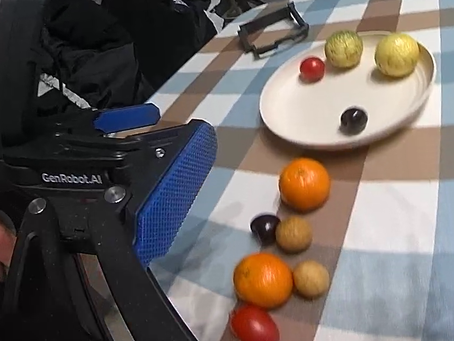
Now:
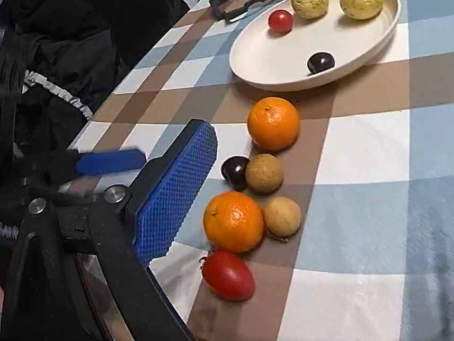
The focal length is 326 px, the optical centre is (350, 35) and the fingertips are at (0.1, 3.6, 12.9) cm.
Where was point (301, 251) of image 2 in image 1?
[325, 310]
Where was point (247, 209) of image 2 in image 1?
[278, 271]
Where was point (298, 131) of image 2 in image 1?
[328, 193]
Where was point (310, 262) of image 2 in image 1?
[333, 321]
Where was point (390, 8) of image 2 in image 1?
[424, 68]
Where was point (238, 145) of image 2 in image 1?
[266, 197]
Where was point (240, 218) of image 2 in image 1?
[271, 280]
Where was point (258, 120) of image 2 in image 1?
[290, 182]
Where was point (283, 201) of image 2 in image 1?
[313, 265]
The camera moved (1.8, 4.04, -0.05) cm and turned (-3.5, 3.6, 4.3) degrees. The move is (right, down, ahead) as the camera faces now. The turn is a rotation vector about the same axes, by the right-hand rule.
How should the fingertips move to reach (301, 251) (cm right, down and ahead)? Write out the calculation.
In image 1: (325, 310)
Lens distortion: too large to triangulate
Depth by eye ≈ 17.2 cm
Right of the camera ≈ -3.1 cm
Down from the camera ≈ 13.7 cm
From the fingertips = (right, down, depth) - fingertips = (-3.1, 13.7, 17.2) - (0.1, 3.6, 12.9) = (-3.2, 10.1, 4.3) cm
If I closed now, would that point be between the fingertips? no
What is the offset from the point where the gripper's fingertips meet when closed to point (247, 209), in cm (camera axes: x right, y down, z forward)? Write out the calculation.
In image 1: (278, 271)
Lens distortion: too large to triangulate
Depth by eye ≈ 17.6 cm
Right of the camera ≈ -6.4 cm
Down from the camera ≈ 10.9 cm
From the fingertips = (right, down, depth) - fingertips = (-6.4, 10.9, 17.6) - (0.1, 3.6, 12.9) = (-6.5, 7.3, 4.7) cm
If I closed now, would that point be between the fingertips? no
